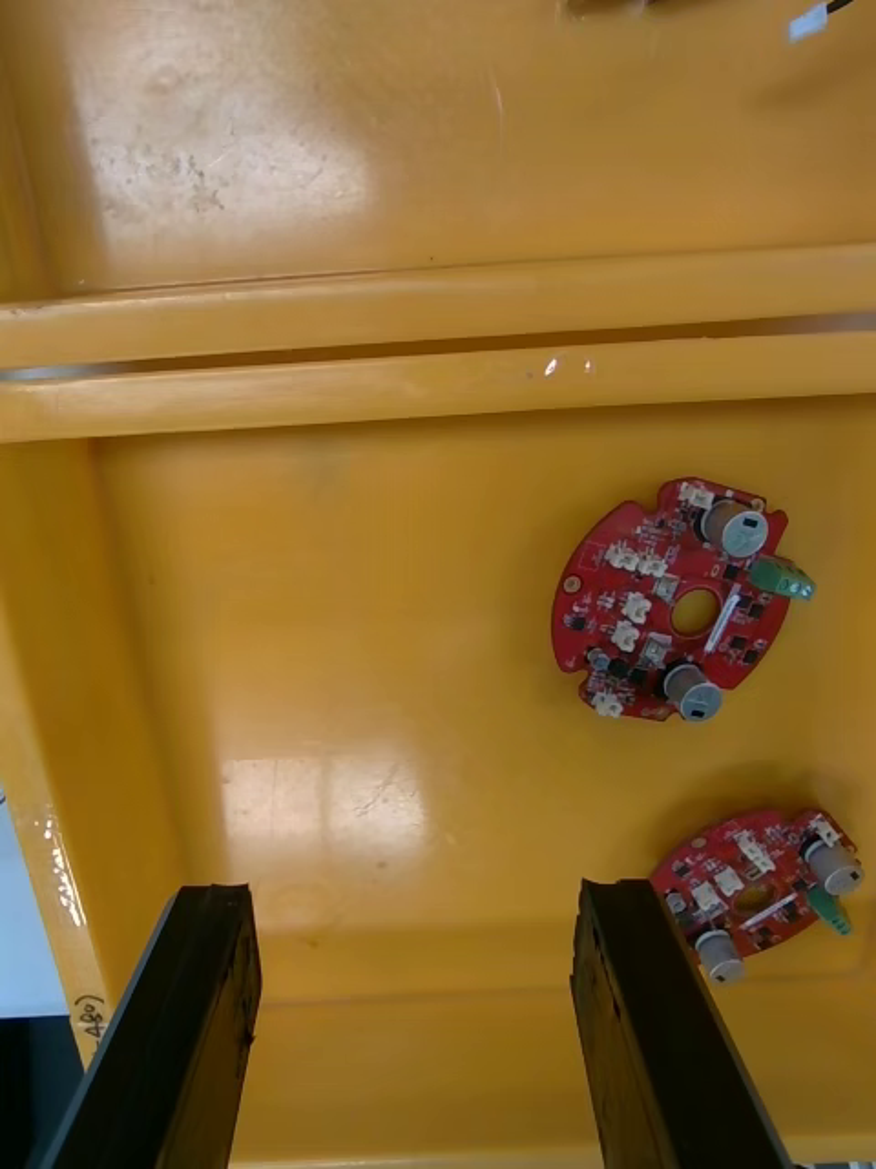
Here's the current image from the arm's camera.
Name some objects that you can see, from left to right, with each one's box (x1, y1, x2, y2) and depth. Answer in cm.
- yellow plastic tray: [0, 0, 876, 1169], 17.4 cm
- red circuit board: [551, 479, 788, 721], 24.9 cm
- red circuit board: [652, 809, 856, 959], 28.6 cm

